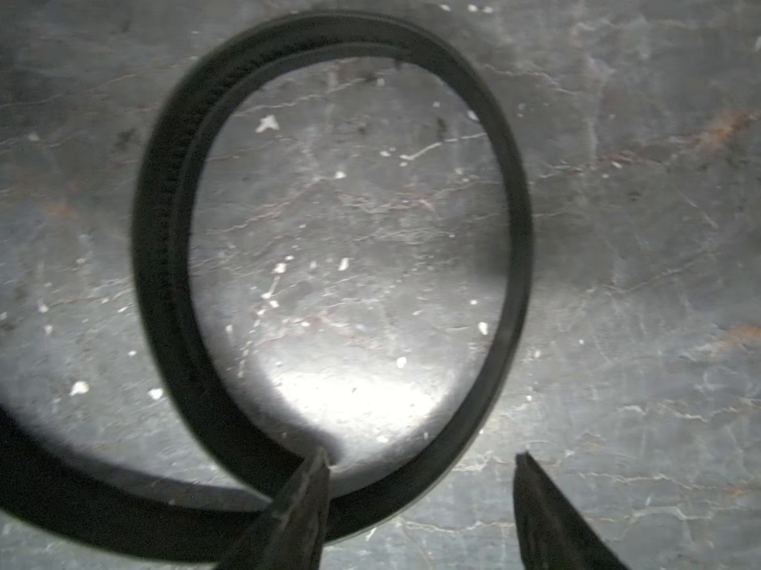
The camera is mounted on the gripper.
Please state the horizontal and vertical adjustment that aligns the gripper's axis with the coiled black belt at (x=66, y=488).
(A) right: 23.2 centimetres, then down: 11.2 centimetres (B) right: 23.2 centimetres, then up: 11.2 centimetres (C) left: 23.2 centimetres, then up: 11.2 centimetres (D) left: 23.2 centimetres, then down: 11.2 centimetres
D
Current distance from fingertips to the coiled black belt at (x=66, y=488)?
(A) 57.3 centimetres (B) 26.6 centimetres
B
